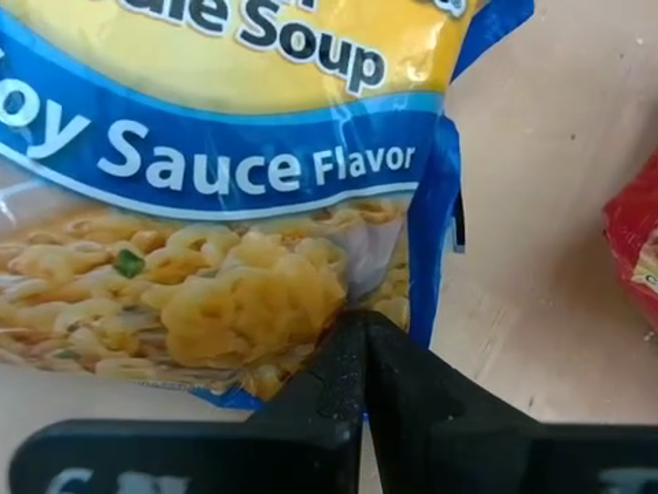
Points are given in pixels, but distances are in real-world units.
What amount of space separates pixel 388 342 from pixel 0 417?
3.50 inches

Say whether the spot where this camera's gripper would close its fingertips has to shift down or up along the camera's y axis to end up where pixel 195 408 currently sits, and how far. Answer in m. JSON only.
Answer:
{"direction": "down", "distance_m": 0.021}

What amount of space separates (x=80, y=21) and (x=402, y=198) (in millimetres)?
75

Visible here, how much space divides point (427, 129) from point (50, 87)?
79mm

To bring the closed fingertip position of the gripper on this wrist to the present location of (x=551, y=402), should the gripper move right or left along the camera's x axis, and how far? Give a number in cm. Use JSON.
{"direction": "right", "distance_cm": 5.4}

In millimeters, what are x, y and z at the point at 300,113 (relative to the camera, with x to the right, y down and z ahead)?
(-6, -28, 94)

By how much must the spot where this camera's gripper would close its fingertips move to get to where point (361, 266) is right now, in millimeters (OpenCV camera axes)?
(0, -15, 0)

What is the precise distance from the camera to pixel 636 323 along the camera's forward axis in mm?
136

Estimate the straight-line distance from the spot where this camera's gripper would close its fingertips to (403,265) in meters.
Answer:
0.020

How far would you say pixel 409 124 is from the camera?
0.102m

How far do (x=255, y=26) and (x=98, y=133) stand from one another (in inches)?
1.48

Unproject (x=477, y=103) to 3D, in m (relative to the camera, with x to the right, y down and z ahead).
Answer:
(0.047, -0.045, 0.141)

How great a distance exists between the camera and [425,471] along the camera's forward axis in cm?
6.1

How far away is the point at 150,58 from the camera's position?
0.084 metres

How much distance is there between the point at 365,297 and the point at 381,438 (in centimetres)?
3.7

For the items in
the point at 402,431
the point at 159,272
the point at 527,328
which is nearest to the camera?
the point at 402,431

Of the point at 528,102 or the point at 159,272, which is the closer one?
the point at 159,272

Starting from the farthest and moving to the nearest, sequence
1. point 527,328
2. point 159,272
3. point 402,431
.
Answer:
point 527,328, point 159,272, point 402,431

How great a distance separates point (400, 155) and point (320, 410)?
0.210ft

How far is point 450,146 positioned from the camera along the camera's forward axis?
0.371 feet

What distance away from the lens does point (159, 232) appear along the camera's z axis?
0.093 meters

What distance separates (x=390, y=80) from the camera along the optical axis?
9.9 centimetres

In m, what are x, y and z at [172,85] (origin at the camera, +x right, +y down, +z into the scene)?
(-0.031, -0.032, 0.086)

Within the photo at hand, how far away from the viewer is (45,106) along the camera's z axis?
0.082 meters

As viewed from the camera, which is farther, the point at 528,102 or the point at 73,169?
the point at 528,102

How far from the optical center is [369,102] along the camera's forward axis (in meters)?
0.098

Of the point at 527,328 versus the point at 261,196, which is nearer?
the point at 261,196
